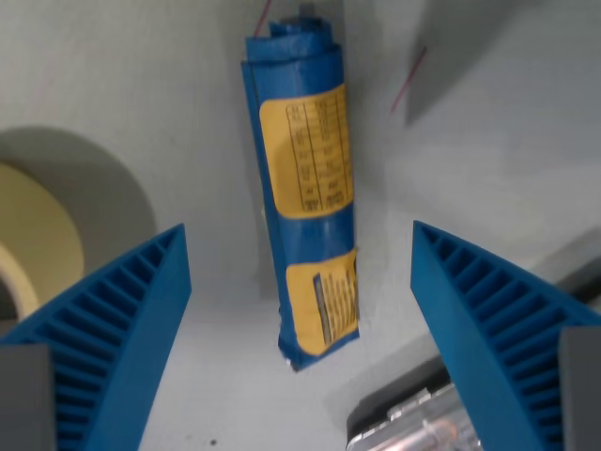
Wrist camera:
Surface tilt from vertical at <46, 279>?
1 degree
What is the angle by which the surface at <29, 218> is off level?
89 degrees
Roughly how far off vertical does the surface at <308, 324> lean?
85 degrees
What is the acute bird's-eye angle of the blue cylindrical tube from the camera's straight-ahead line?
6 degrees
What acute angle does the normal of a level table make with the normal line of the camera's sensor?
24 degrees
